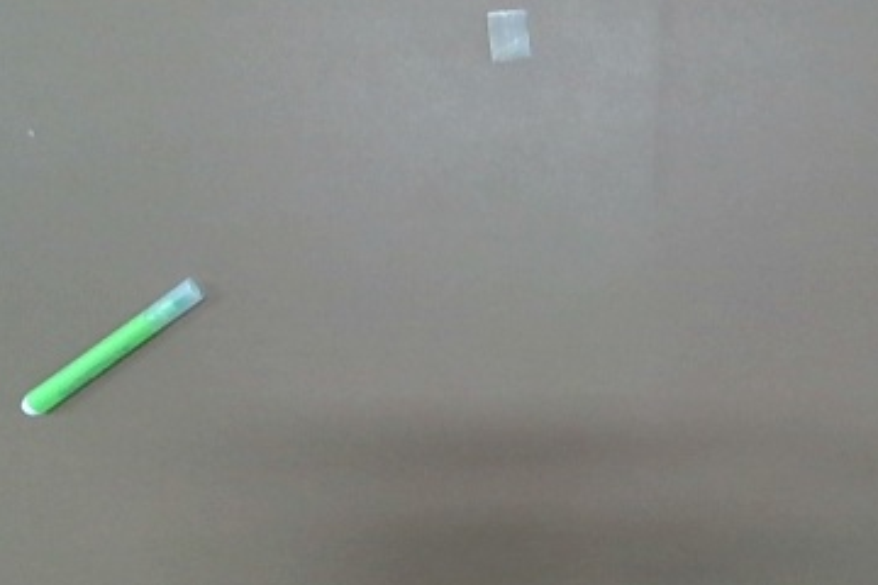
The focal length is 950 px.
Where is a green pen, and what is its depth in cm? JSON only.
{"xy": [115, 347], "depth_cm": 58.3}
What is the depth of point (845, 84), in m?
0.581
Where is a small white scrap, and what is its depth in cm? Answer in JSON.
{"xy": [506, 25], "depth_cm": 58.0}
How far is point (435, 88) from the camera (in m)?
0.582
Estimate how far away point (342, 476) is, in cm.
59.6
